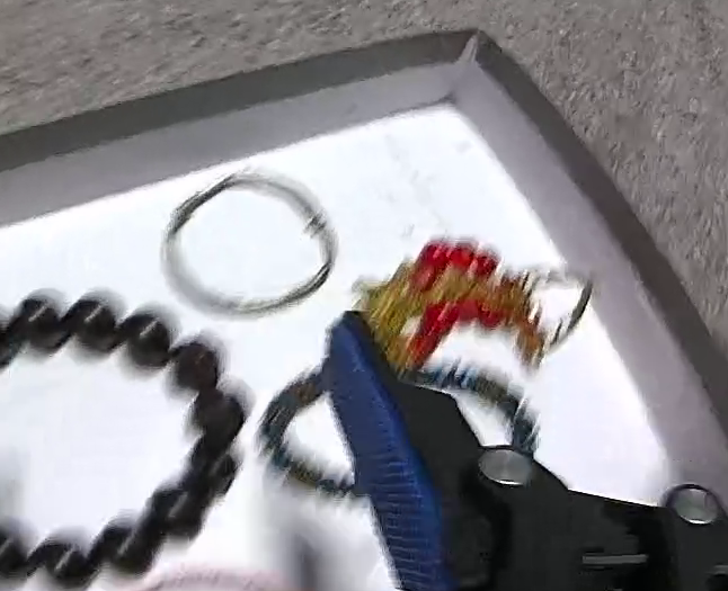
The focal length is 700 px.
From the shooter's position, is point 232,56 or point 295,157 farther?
point 232,56

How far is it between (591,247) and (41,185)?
0.552 feet

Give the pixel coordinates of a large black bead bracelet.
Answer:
(109, 437)

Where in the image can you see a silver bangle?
(250, 259)

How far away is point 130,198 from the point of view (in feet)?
0.654

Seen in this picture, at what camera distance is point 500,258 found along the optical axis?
218mm

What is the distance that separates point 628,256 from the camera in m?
0.201

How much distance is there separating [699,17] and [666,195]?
5.65 inches

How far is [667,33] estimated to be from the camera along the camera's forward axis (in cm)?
30.7

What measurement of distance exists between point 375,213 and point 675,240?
0.377ft

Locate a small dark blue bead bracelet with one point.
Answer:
(301,437)

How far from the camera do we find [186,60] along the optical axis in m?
0.232

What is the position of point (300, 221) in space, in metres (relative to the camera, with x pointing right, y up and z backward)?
(-0.019, 0.022, -0.209)

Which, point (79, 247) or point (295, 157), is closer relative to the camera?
point (79, 247)

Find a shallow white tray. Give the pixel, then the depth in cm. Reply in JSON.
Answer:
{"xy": [409, 177], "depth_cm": 22.5}

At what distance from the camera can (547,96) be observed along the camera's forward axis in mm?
210

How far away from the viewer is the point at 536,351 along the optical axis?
205 millimetres

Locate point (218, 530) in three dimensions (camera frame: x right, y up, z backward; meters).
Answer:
(-0.033, -0.059, -0.164)

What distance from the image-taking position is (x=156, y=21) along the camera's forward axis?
239 millimetres

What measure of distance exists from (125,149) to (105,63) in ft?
0.192

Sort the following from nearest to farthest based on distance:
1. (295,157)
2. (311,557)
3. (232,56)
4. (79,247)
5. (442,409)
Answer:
1. (442,409)
2. (311,557)
3. (79,247)
4. (295,157)
5. (232,56)
